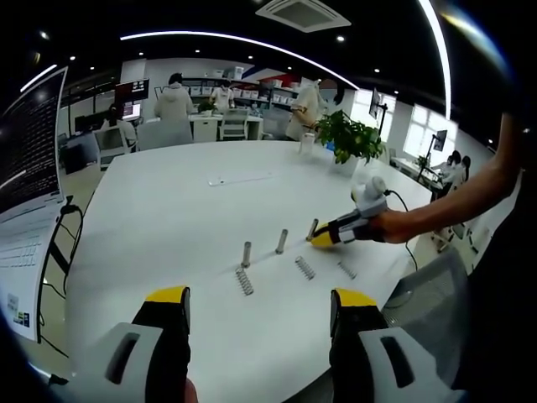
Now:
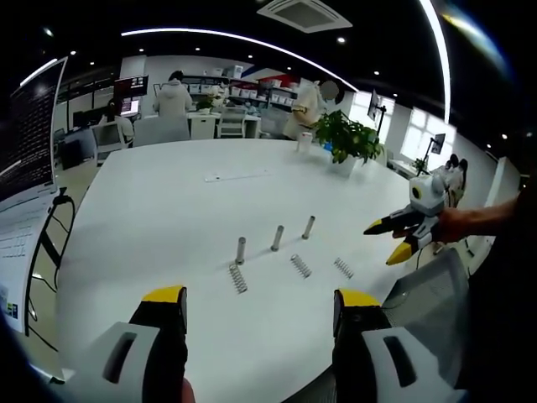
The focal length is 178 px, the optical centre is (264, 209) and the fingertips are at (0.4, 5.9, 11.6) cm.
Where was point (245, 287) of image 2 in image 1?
[251, 290]
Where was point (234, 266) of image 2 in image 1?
[240, 270]
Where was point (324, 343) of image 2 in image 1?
[324, 344]
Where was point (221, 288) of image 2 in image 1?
[227, 291]
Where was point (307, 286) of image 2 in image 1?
[311, 288]
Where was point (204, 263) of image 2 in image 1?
[210, 267]
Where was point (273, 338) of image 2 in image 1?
[277, 339]
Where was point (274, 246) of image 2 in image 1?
[279, 249]
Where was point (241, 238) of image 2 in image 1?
[246, 242]
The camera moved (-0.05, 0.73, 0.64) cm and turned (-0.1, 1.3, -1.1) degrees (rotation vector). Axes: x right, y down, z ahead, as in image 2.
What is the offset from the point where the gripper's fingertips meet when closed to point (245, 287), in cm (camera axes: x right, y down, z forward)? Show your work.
Same point in image 1: (251, 290)
Lens distortion: small
With the camera's turn undone = (251, 290) rotated by (0.1, -1.3, 1.1) degrees = (245, 289)
Parallax in y = 289 - 287 = 2 px, too small to triangulate
Depth ≈ 27.1 cm
Right of the camera ≈ -3.1 cm
Down from the camera ≈ 12.8 cm
From the fingertips = (right, down, depth) - fingertips = (-3.1, 12.8, 27.1) - (0.4, 5.9, 11.6) = (-3.5, 6.9, 15.5) cm
Between the fingers? no
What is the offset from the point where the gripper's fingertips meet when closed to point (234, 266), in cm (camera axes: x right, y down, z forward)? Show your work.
Same point in image 1: (240, 270)
Lens distortion: small
With the camera's turn undone = (240, 270) rotated by (0.1, -1.3, 1.1) degrees = (235, 269)
Parallax in y = 269 - 266 = 3 px, too small to triangulate
Depth ≈ 30.5 cm
Right of the camera ≈ -5.3 cm
Down from the camera ≈ 10.3 cm
From the fingertips = (right, down, depth) - fingertips = (-5.3, 10.3, 30.5) - (0.4, 5.9, 11.6) = (-5.7, 4.4, 18.9) cm
Between the fingers? no
